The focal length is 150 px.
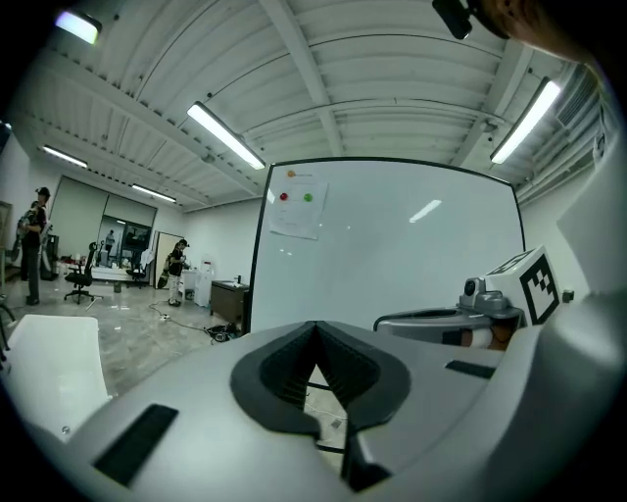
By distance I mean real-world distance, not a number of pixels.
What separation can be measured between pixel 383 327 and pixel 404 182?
55.6 centimetres

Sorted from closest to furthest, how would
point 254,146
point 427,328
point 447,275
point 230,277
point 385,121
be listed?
point 427,328
point 447,275
point 385,121
point 254,146
point 230,277

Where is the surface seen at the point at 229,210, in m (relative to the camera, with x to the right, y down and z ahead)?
(-2.285, -1.099, 3.656)

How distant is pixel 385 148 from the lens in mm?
1692

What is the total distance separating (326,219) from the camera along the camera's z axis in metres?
0.529

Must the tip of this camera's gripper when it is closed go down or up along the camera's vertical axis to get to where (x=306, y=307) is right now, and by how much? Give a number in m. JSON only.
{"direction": "down", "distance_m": 0.147}

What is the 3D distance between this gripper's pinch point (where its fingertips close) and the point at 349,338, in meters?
0.034

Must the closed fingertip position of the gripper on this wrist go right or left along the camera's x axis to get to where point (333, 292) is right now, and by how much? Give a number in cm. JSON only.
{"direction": "right", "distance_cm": 6.0}

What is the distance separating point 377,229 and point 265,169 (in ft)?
8.849

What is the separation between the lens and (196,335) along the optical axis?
1826 millimetres

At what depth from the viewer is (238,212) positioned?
3517 millimetres

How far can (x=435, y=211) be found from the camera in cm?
43.8

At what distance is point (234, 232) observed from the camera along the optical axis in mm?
3466

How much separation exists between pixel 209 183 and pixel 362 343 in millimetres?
4246

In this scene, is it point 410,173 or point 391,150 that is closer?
point 410,173

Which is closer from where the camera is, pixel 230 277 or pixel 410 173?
pixel 410 173

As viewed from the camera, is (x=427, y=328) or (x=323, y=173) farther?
(x=323, y=173)

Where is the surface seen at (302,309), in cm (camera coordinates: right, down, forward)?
(-4.0, 20.9, 50.4)

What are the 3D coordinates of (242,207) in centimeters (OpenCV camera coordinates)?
(-181.9, -110.7, 350.2)

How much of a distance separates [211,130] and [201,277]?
3.354m

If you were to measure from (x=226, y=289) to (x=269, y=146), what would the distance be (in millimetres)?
2726

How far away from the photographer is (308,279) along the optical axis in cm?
51.3

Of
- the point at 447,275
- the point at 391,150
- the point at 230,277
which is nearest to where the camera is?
the point at 447,275

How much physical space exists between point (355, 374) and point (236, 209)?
13.830 feet

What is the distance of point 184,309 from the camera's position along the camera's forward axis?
2699mm

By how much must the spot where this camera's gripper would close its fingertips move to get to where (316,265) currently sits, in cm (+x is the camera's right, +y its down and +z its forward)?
(0.4, -0.2, 40.3)

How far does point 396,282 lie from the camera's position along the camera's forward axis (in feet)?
1.450
